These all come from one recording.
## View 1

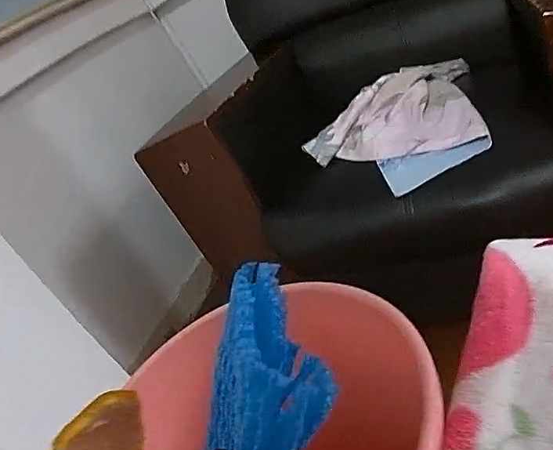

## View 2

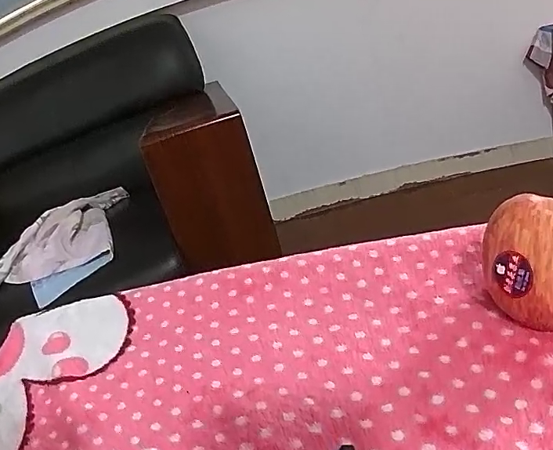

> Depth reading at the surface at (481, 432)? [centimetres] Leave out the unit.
21
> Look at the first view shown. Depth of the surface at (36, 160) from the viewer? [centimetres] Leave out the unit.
108
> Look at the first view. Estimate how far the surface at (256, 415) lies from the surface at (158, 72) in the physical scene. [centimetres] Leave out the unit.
154
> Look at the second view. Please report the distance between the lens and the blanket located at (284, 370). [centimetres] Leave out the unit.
29
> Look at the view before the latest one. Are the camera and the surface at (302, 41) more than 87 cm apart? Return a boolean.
true
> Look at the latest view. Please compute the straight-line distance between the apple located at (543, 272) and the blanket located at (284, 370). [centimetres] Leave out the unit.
17
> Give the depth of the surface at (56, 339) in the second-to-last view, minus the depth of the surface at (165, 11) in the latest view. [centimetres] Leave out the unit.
-56
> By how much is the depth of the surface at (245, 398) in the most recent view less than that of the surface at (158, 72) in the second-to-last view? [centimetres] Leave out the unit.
120
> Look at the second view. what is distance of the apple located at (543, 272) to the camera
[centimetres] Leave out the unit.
24
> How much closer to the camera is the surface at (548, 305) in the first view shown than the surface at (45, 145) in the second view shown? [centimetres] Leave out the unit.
103
